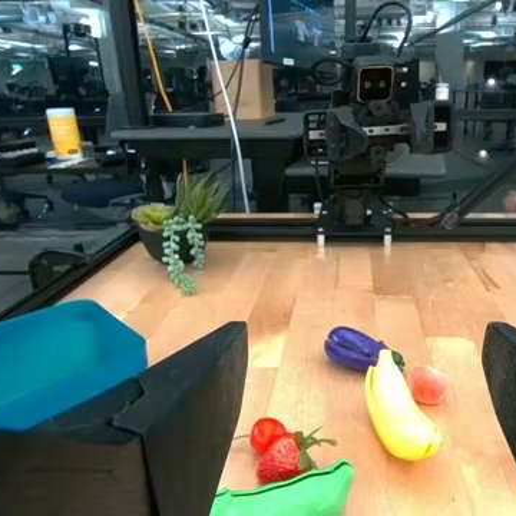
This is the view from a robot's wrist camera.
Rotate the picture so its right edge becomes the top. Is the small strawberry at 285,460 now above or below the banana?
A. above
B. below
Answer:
B
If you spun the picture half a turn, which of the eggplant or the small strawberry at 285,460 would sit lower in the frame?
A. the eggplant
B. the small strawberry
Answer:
A
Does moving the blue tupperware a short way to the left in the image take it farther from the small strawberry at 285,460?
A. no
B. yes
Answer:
B
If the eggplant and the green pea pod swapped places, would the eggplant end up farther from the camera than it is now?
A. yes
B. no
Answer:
B
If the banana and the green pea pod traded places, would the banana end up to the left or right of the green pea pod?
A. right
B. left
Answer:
B
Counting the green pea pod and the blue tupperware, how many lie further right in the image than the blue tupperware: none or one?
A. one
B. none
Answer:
A
